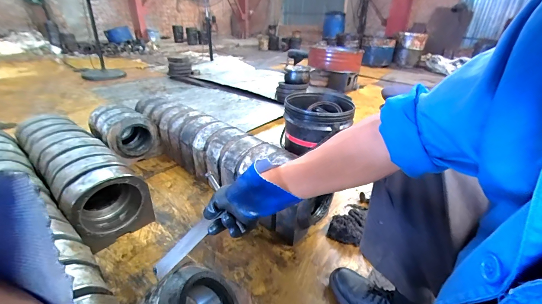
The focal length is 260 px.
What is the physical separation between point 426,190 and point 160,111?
1.328 meters

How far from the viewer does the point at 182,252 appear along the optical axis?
0.550 meters

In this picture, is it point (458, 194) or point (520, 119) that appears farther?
point (458, 194)

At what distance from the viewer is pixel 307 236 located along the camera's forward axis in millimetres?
918

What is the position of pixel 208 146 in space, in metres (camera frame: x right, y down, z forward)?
(-0.265, -0.023, 1.094)

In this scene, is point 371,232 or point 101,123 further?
point 101,123

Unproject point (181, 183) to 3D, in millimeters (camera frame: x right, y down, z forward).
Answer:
(-403, 144, 1176)

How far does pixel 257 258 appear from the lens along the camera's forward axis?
0.832 meters

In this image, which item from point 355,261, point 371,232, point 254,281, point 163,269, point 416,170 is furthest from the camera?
point 355,261

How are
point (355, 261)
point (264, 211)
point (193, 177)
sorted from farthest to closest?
point (193, 177), point (355, 261), point (264, 211)

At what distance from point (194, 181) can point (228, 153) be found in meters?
0.293

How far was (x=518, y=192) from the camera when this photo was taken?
0.744ft

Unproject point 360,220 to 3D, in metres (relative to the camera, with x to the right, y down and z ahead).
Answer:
(0.323, 0.249, 0.919)

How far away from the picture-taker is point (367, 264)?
821 mm

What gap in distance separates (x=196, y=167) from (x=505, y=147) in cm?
112.1

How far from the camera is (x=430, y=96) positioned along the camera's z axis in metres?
0.299

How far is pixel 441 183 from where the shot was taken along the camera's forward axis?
0.439 metres

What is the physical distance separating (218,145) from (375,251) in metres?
0.693

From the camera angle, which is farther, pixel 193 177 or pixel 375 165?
pixel 193 177

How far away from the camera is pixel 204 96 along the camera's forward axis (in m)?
2.764

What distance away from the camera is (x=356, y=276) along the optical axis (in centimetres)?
72.5

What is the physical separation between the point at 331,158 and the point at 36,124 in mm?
1410

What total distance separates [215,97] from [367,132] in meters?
2.420
